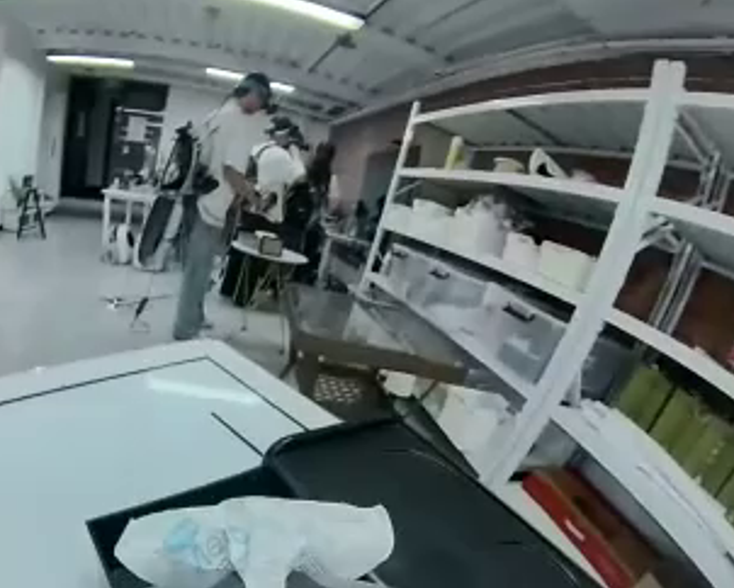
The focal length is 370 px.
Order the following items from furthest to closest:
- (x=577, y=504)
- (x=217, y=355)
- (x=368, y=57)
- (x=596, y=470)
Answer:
(x=368, y=57)
(x=596, y=470)
(x=577, y=504)
(x=217, y=355)

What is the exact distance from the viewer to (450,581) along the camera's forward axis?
0.559ft

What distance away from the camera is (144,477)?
23.3cm

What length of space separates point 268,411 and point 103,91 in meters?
6.991

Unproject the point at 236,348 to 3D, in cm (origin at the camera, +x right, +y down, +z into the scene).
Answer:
(-85.5, 34.7, 231.5)

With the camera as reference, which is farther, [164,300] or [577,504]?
[164,300]

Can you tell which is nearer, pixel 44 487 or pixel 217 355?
pixel 44 487

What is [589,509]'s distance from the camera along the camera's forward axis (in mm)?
1443

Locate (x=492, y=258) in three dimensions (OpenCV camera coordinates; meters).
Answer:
(0.674, -0.199, 2.061)

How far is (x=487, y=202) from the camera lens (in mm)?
2311

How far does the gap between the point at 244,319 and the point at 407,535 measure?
2863 millimetres

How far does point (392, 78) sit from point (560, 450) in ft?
15.804

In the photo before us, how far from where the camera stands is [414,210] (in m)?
2.842

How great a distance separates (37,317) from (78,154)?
480.3 cm

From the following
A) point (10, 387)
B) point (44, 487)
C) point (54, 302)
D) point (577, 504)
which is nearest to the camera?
point (44, 487)

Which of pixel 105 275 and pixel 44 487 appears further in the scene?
pixel 105 275

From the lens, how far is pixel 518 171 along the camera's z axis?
81.63 inches

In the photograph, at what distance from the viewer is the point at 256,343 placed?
2507 millimetres

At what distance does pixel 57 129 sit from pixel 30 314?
5093 millimetres

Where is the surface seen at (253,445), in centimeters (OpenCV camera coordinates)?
(-10.8, 14.8, 32.7)

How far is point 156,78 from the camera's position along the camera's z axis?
16.069 feet

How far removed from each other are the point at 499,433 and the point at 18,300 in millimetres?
3181

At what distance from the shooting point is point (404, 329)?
1.573m
